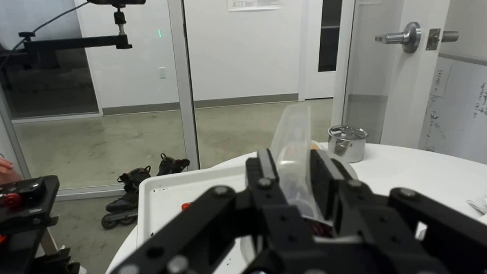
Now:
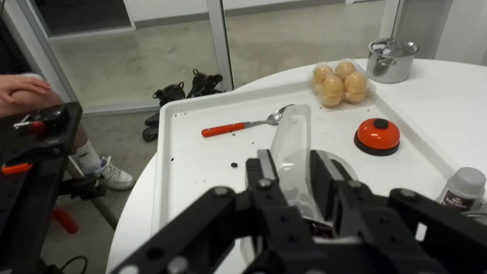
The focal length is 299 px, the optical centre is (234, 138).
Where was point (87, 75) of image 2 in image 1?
[46, 159]
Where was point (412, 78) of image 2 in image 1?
[367, 159]
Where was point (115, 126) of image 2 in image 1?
[71, 212]
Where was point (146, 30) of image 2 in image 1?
[113, 116]
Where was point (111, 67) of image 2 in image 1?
[73, 151]
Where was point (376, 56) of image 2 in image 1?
[335, 139]
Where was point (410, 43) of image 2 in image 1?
[361, 129]
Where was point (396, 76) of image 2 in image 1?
[354, 157]
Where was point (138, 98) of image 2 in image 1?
[99, 182]
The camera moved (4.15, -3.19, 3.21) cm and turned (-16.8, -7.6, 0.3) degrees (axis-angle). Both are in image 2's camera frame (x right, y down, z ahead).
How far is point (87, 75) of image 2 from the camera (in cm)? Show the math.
Same point in image 1: (46, 159)
Lens distortion: small
Without the rotation = (46, 159) rotated by (16.8, 7.6, -0.3) degrees = (94, 73)
Shift in x = 94 − 87 = 7 px, too small to triangulate
Estimated depth ≈ 229.6 cm
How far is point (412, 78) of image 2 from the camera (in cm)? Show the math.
Same point in image 1: (367, 159)
Lens distortion: small
Without the rotation = (367, 159) rotated by (16.8, 7.6, -0.3) degrees = (422, 67)
Shift in y = 67 − 78 = -11 px
Pixels from centre = 67 − 138 = -71 px
Depth = (focal length × move down − pixels from centre × move ahead) ÷ shift = (299 × (-3.19) − (-71) × 3.21) ÷ (-11) = (-953.81 − (-227.91)) ÷ (-11) = -725.9 ÷ (-11) = 66.0 cm
